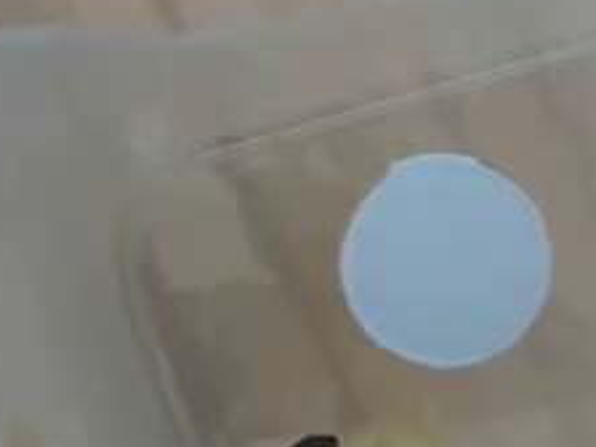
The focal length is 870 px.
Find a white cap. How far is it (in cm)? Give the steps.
Pixel: (448, 246)
Edge pixels: (353, 216), (541, 310)
Size in the image = √((541 − 353)² + (310 − 216)²) = 210 px
Real size ≈ 2.6 cm
Depth = focal length × real size / size in the image = 870 × 2.6 / 210 = 10.8 cm
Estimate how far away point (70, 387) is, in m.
0.169
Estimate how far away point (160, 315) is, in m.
0.170
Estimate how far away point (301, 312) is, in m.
0.173
